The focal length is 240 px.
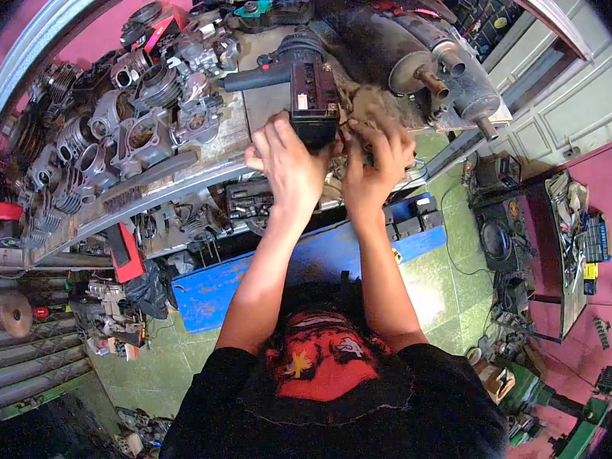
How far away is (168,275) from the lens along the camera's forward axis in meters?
1.200

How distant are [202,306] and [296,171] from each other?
2.838ft

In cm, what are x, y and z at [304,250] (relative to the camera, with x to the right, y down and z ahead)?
(-0.6, 8.4, 96.4)

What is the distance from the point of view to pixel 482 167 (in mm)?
1388

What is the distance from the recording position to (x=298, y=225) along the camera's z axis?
1.122 ft

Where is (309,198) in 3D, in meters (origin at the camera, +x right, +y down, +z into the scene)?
(0.006, -0.044, 0.336)

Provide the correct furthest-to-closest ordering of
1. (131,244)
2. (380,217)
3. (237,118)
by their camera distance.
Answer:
(131,244) > (237,118) > (380,217)

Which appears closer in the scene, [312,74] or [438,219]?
[312,74]

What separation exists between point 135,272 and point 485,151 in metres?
2.326

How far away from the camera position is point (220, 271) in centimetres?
92.7

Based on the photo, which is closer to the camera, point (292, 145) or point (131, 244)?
point (292, 145)

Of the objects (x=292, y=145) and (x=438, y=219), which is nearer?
(x=292, y=145)

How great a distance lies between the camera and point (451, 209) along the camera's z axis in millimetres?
1442

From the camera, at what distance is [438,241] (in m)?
0.959

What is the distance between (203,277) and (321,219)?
0.562 metres

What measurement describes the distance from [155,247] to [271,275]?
0.873m

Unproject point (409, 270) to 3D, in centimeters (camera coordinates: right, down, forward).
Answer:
(65.8, 26.3, 139.3)

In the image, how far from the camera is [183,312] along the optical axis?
3.021 ft

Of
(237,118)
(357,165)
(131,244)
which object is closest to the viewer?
(357,165)

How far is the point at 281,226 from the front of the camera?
1.107ft

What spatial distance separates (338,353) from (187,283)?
2.870 ft

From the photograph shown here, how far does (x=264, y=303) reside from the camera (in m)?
0.334

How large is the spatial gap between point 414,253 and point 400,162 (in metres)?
0.773
